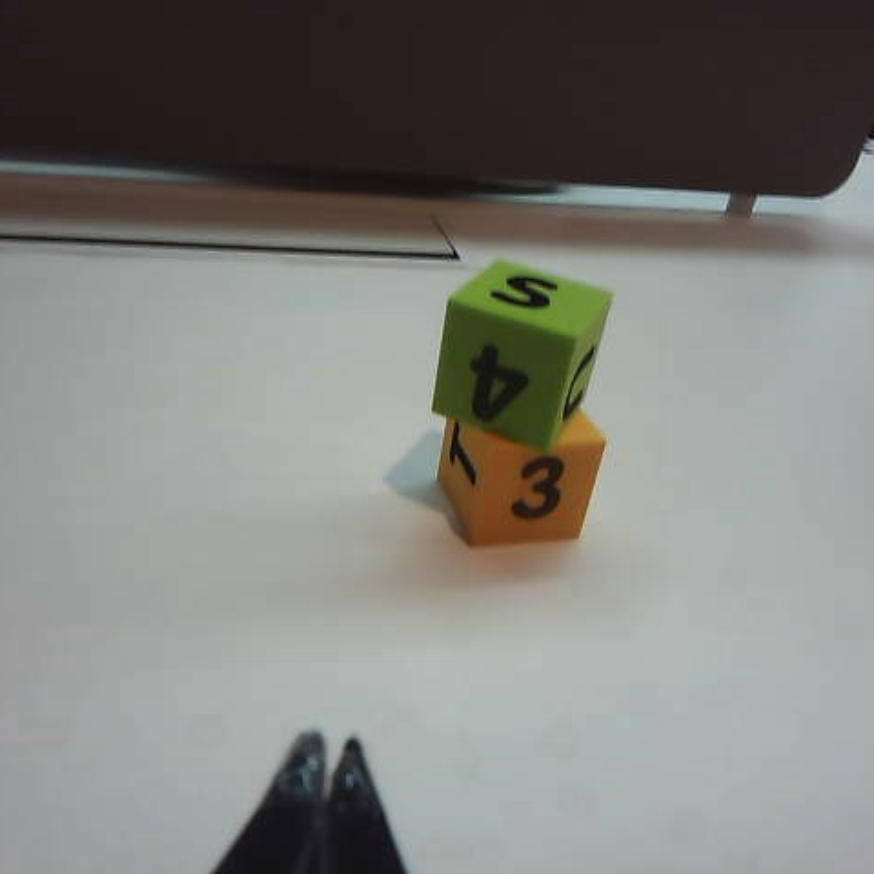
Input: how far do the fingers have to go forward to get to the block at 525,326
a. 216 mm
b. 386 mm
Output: a.
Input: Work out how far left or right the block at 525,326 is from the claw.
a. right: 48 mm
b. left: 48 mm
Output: a.
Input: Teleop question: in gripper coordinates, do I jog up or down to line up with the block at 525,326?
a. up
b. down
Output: b.
